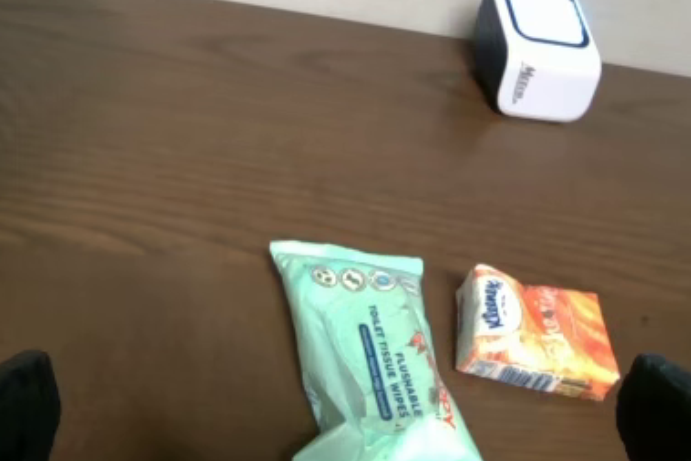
(1) For a two-finger grasp, how wide is the orange packet near <535, 339>?
A. 0.184 m
B. 0.029 m
C. 0.099 m
D. 0.053 m
Solution: D
(2) Length of the orange packet near <535, 339>?
A. 0.142 m
B. 0.075 m
Solution: B
(3) depth of the wipes packet near <392, 441>
A. 1.957 m
B. 0.232 m
C. 0.962 m
D. 0.473 m
Solution: B
